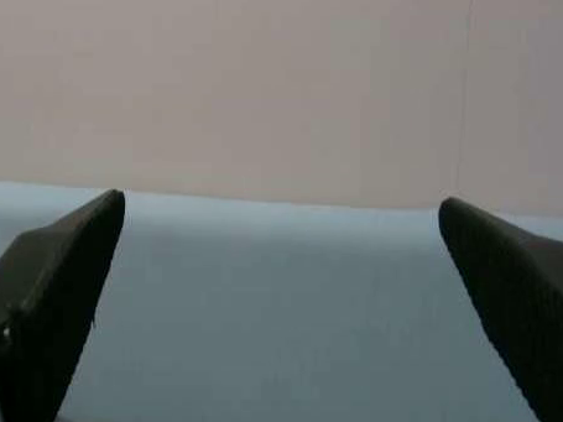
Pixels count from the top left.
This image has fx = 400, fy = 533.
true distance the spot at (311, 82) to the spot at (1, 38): 69.1 centimeters
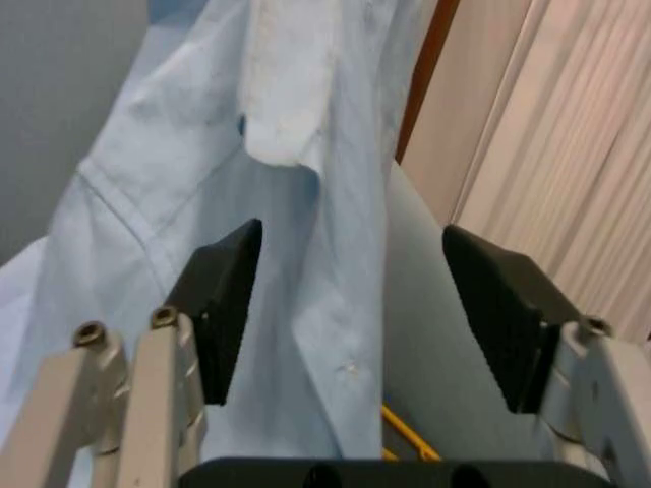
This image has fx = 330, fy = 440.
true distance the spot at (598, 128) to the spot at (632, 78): 8.8 centimeters
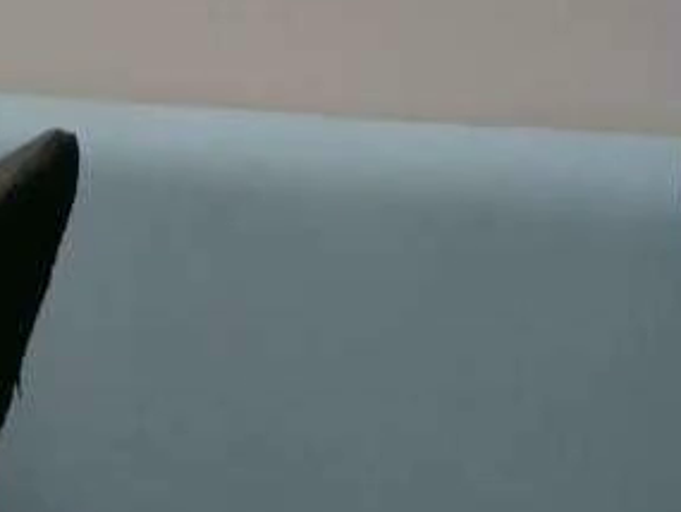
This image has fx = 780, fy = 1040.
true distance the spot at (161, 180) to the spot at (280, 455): 24.6 centimeters
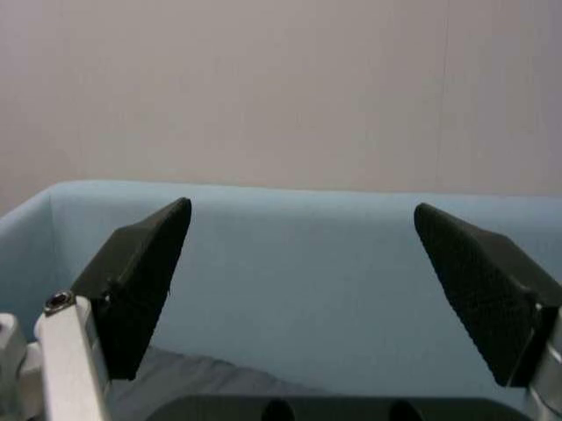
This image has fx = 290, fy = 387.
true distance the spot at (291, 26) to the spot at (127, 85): 52.2 centimeters
